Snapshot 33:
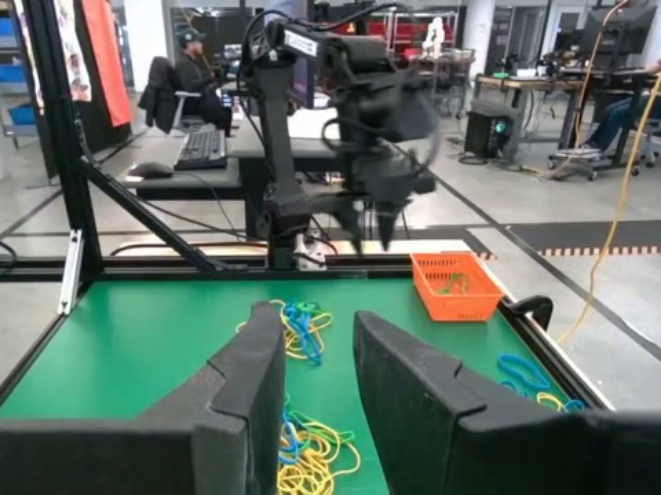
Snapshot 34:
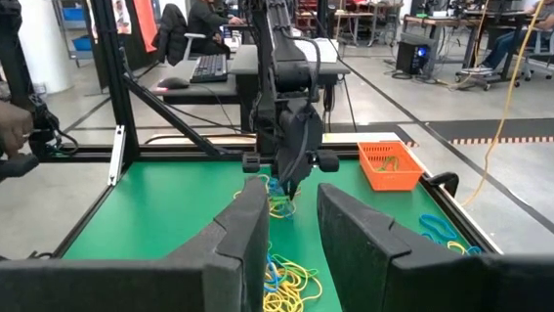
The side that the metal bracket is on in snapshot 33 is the left.
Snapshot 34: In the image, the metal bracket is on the left.
